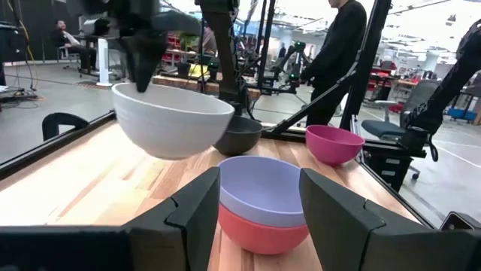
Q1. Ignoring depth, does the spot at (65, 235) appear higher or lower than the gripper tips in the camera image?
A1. In the camera image, the spot at (65, 235) appears lower than the gripper tips.

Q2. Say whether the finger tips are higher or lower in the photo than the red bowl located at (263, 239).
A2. The finger tips are higher in the photo.

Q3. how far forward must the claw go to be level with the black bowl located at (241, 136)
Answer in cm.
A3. The black bowl located at (241, 136) is 42.7 centimetres ahead.

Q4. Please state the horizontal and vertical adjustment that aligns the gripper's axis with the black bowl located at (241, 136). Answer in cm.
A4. To center the black bowl located at (241, 136) on the tool axis, the gripper moves 1.3 centimetres left and 13.2 centimetres down.

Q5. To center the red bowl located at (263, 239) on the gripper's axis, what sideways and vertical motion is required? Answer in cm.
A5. The alignment correction needed for the red bowl located at (263, 239) in the gripper frame is 1.2 centimetres right and 13.8 centimetres down.

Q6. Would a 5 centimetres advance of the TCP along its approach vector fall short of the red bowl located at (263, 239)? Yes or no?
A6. Yes

